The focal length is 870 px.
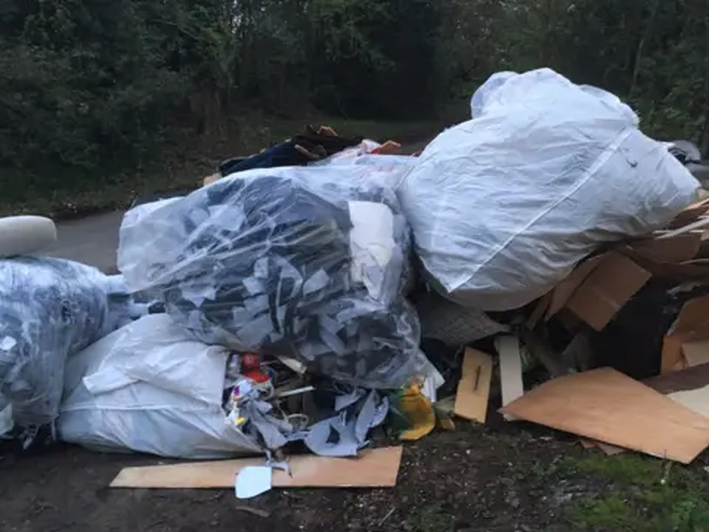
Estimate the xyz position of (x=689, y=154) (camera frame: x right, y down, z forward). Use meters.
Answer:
(2.19, -0.73, 5.59)

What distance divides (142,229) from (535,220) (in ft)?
5.18

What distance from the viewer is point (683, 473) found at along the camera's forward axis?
9.13ft

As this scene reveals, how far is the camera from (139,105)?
11.2 metres

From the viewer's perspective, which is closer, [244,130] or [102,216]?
[102,216]

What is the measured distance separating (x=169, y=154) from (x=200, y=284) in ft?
30.0

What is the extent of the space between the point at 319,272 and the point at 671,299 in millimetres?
1595

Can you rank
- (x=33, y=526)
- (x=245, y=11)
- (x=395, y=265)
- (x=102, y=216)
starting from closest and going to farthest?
(x=33, y=526) < (x=395, y=265) < (x=102, y=216) < (x=245, y=11)

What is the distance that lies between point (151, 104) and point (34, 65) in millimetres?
1850

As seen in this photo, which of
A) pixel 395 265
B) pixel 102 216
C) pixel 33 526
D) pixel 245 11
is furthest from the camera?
pixel 245 11

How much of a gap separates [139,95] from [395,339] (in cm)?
862

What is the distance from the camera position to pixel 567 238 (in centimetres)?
338

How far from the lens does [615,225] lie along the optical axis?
3460 mm

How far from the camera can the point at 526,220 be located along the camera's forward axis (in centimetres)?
336

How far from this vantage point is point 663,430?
9.85ft

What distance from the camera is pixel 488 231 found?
3372mm

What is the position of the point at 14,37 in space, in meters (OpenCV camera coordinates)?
(-3.97, -2.66, 10.33)

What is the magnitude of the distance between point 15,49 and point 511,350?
8.23 metres

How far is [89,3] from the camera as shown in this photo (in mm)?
10768

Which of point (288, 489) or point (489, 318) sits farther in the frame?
point (489, 318)

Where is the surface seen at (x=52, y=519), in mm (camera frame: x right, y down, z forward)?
(-1006, 845, 2950)

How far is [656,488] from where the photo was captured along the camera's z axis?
8.91ft

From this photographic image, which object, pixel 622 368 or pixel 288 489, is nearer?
pixel 288 489
